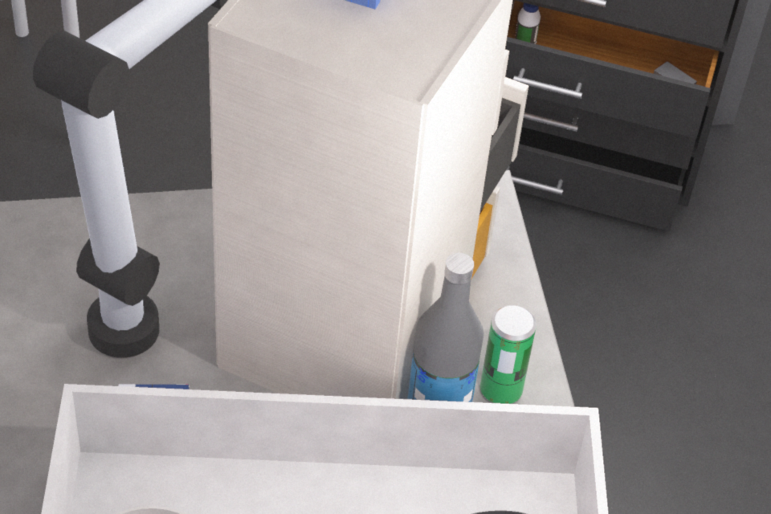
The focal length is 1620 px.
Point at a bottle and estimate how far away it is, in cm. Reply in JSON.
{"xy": [448, 340], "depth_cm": 177.8}
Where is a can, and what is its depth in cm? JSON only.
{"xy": [507, 354], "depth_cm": 190.2}
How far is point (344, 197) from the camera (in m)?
1.671
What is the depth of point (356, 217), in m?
1.683
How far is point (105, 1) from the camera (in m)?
3.672
